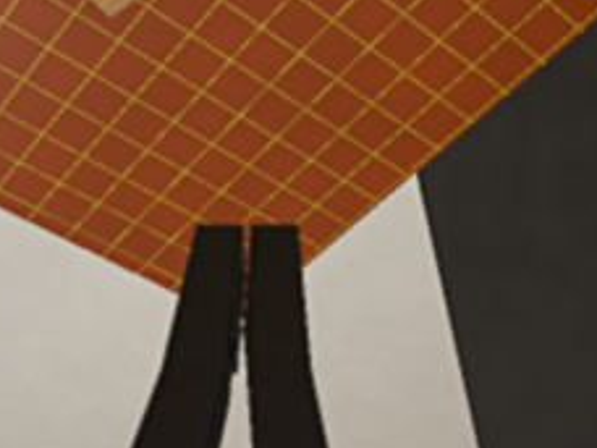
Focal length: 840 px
Checking: how far is the surface at x=58, y=297 from my camera right now, in inches? Leave out the unit.
Answer:
69.4
Checking: how far is the surface at x=522, y=360 from my camera right now, in inches? Leave out the unit.
Answer:
30.5
Checking: how far is the surface at x=365, y=436 from my camera right now, in inches? Leave out the unit.
Answer:
85.3
Checking: how far is the surface at x=147, y=250 from my camera right now, in inches? Leave out the unit.
Answer:
22.7
Checking: how far is the surface at x=116, y=90 from my camera right now, in inches? Leave out the unit.
Answer:
19.0
Checking: how far is the surface at x=514, y=82 from my camera right now, in inches? Leave out the unit.
Answer:
19.3
